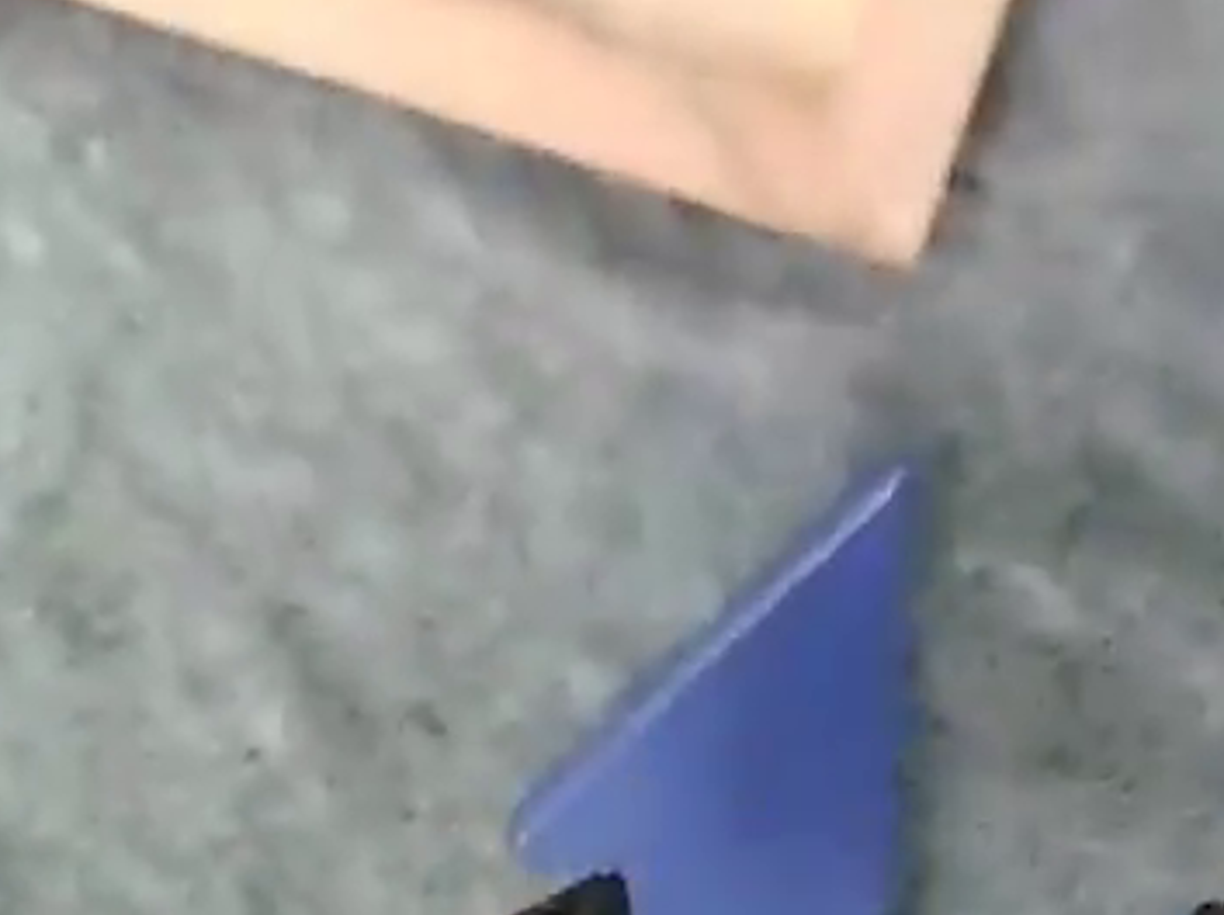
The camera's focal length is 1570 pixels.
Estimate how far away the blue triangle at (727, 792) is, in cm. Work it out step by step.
Real size ≈ 3.5 cm
Edge pixels: (534, 779), (905, 804)
Apparent size = √((905 − 534)² + (804 − 779)²) = 372 px
Depth = focal length × real size / apparent size = 1570 × 3.5 / 372 = 14.8 cm
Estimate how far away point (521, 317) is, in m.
0.13
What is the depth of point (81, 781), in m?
0.15
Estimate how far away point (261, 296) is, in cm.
13.4
